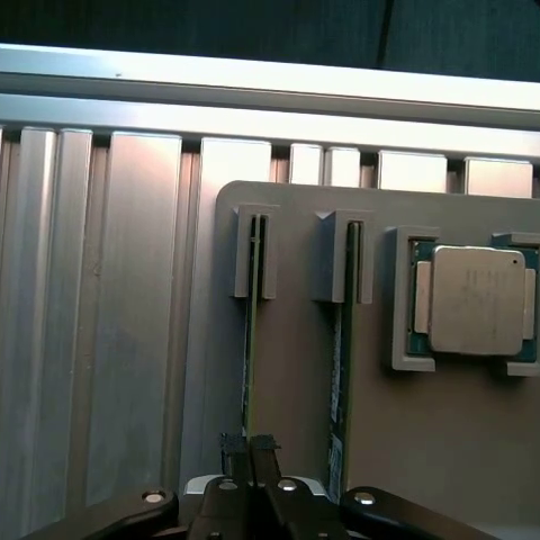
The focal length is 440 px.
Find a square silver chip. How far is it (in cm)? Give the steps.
Pixel: (477, 281)
Edge pixels: (475, 354), (479, 247)
Span in the image = √((479 − 475)² + (354 − 247)²) = 107 px
Physical span ≈ 4.2 cm
Distance = focal length × physical span ÷ span in the image = 440 × 4.2 ÷ 107 = 17.3 cm
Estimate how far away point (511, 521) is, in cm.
18.5
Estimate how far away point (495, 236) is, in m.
0.188
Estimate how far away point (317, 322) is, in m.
0.186
